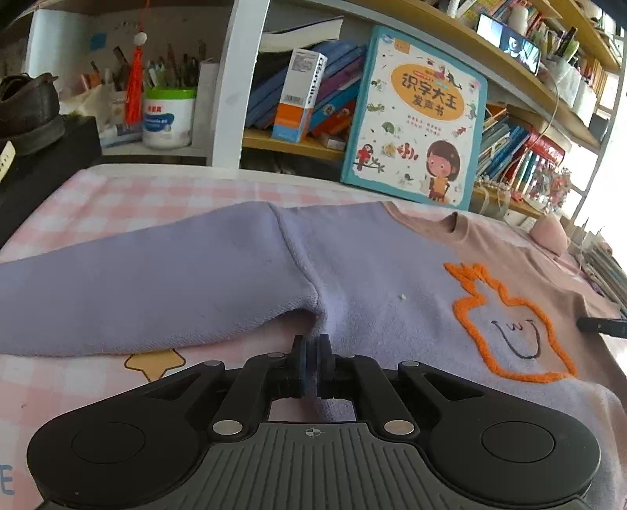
Query: how far apart pixel (446, 167) and pixel (382, 32)
(Unit: centimeters) Roughly is fine. Number only.
Result: 26
Query: how far apart pixel (309, 415) and pixel (84, 225)
(Unit: centimeters) Roughly is fine. Number only.
Result: 26
Query: how far apart pixel (100, 365) and pixel (193, 310)
(Unit: centimeters) Roughly is fine. Number only.
Result: 7
